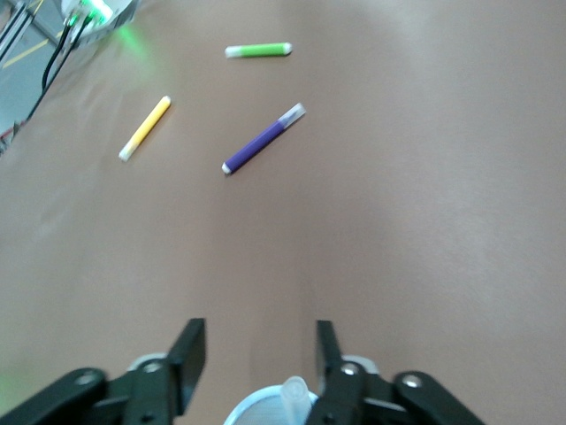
Q: Tell me: the spot at pixel [399, 96] or the pale marker cap at [295, 390], which is nearer the camera? Answer in a sentence.
A: Between the pale marker cap at [295, 390] and the spot at pixel [399, 96], the nearer to the camera turns out to be the pale marker cap at [295, 390].
Q: The spot at pixel [362, 394]: less than 4 centimeters from camera?
A: No
Q: What's the distance from my viewpoint to the spot at pixel [547, 350]? Answer in a sentence.
A: The spot at pixel [547, 350] sits 23.9 centimeters from the camera.
Q: Of the spot at pixel [493, 313] and the spot at pixel [315, 96], which one is farther from the camera? Answer in a sentence.
A: Of the spot at pixel [315, 96] and the spot at pixel [493, 313], the camera is farther from the spot at pixel [315, 96].
Q: Depth comparison between the spot at pixel [348, 89] and the spot at pixel [465, 145]: which is farther? Answer in a sentence.
A: Of the pair the spot at pixel [348, 89] and the spot at pixel [465, 145], the one farther out is the spot at pixel [348, 89].
Q: need distance the spot at pixel [465, 145] to the pale marker cap at [295, 390]
Answer in a sentence.
A: Measured point to point, the spot at pixel [465, 145] and the pale marker cap at [295, 390] are 28.0 centimeters apart.
